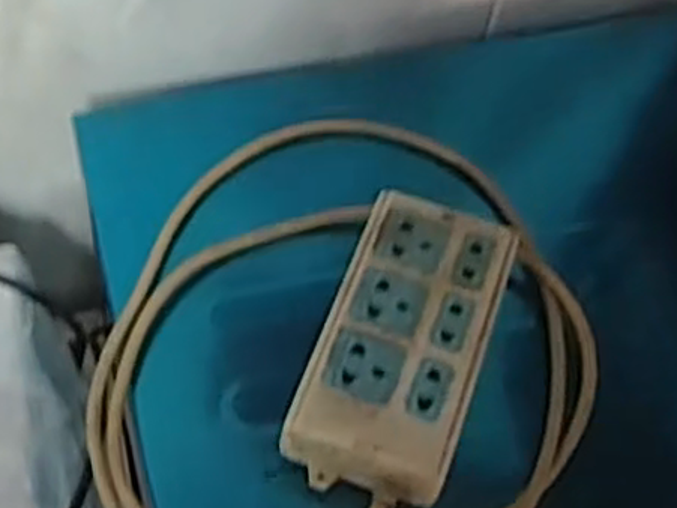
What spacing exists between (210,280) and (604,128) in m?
0.390

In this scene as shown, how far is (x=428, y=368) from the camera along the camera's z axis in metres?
0.477

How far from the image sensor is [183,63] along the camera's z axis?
64.5 centimetres

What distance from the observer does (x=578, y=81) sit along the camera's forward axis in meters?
0.778

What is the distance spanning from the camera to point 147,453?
1.591 feet

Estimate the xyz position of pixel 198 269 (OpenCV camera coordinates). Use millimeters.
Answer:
(-76, 9, 542)

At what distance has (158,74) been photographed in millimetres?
645

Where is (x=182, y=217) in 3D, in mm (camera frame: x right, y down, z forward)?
(-87, -20, 559)

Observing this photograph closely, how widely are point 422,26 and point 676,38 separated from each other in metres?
0.195

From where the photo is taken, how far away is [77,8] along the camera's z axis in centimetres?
59.4

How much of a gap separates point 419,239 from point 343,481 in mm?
131

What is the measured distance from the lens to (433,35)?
0.703m

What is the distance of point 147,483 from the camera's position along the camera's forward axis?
0.473 m

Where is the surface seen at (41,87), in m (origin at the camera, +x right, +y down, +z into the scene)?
(-0.187, -0.103, 0.634)

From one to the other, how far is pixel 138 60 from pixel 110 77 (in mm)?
22

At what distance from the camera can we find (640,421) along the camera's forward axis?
3.269 feet

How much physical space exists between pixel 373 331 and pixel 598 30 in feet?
1.181

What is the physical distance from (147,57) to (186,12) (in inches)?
1.57
